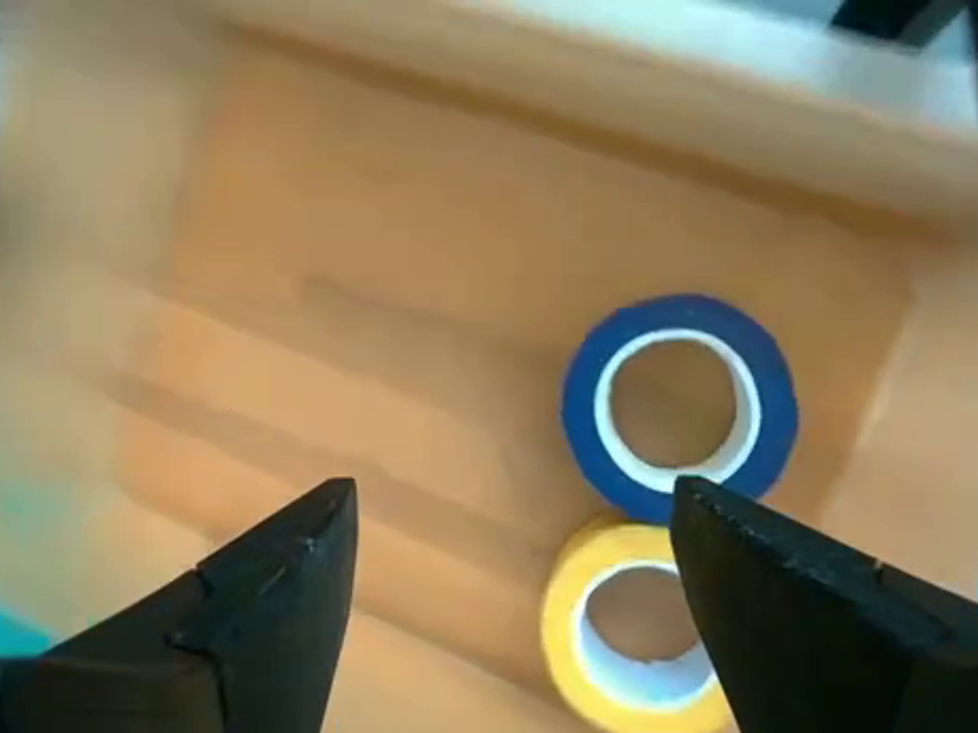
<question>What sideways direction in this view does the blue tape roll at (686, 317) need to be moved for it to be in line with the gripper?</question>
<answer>Left</answer>
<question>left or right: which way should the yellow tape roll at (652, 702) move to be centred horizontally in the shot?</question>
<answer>Left</answer>
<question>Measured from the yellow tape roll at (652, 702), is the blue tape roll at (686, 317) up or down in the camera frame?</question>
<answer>Up</answer>
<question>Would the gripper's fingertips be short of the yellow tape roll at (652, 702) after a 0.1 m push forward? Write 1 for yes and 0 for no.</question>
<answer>0</answer>
